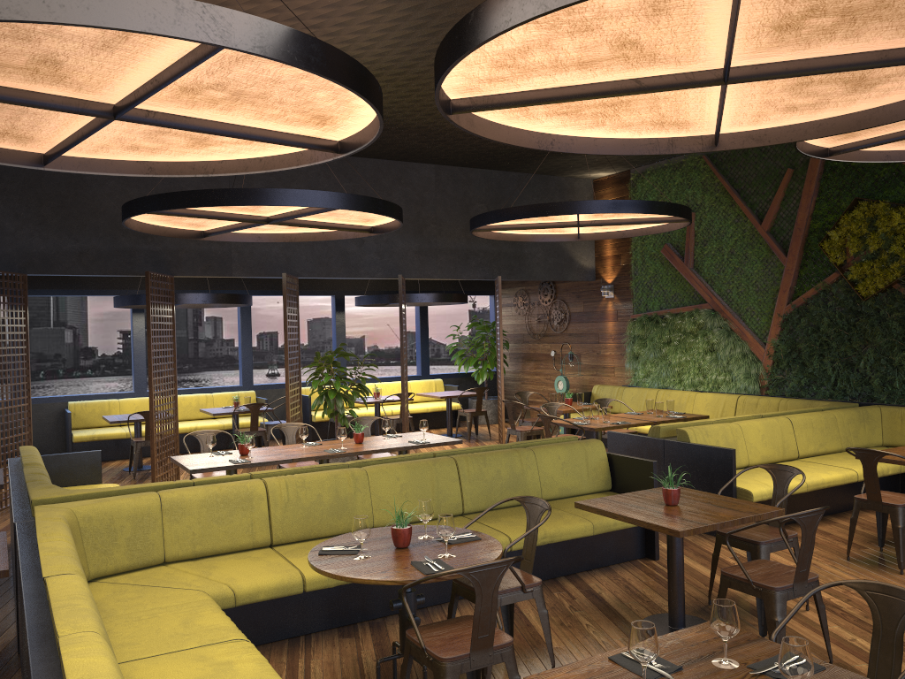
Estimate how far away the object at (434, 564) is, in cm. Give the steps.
Edges: (411, 563), (452, 569)
True span ≈ 20.3 cm
Span in the image = √((452 − 411)² + (569 − 563)²) = 41 px
Focal length ≈ 780 px
Distance = focal length × true span / span in the image = 780 × 20.3 / 41 = 386.2 cm
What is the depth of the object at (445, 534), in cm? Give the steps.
Edges: (446, 514), (446, 559)
True span ≈ 22.4 cm
Span in the image = 559 − 514 = 45 px
Distance = focal length × true span / span in the image = 780 × 22.4 / 45 = 388.3 cm
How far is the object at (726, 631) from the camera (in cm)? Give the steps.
Edges: (724, 598), (724, 669)
True span ≈ 23.4 cm
Span in the image = 669 − 598 = 71 px
Distance = focal length × true span / span in the image = 780 × 23.4 / 71 = 257.1 cm
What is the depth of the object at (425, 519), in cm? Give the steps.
Edges: (425, 500), (425, 539)
True span ≈ 21.5 cm
Span in the image = 539 − 500 = 39 px
Distance = focal length × true span / span in the image = 780 × 21.5 / 39 = 430.0 cm
